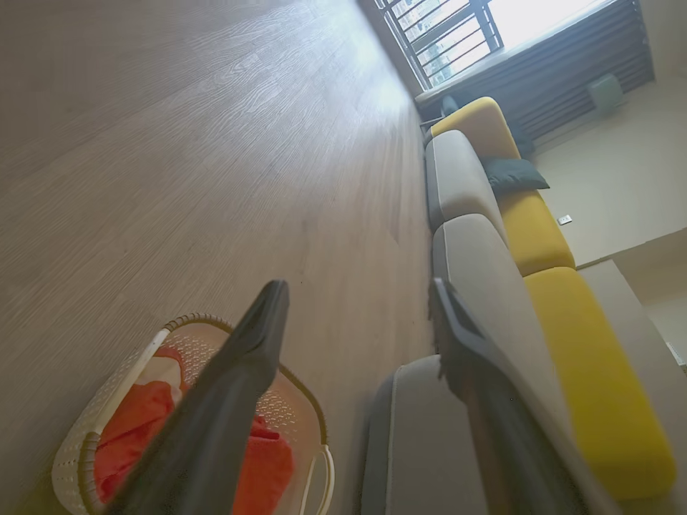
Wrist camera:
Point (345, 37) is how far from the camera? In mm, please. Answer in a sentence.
From where the picture was taken, point (345, 37) is about 2188 millimetres away.
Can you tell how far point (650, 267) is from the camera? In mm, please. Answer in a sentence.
The distance between the lens and point (650, 267) is 2208 millimetres.
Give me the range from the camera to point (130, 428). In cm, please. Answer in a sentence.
From the lens, point (130, 428) is about 39.3 centimetres away.
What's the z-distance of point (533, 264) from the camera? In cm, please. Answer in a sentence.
The z-distance from the camera to point (533, 264) is 202.8 centimetres.
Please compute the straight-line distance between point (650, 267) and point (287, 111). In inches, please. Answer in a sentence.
Point (287, 111) lies at a distance from point (650, 267) of about 100.8 inches.
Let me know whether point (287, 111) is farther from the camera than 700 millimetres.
yes
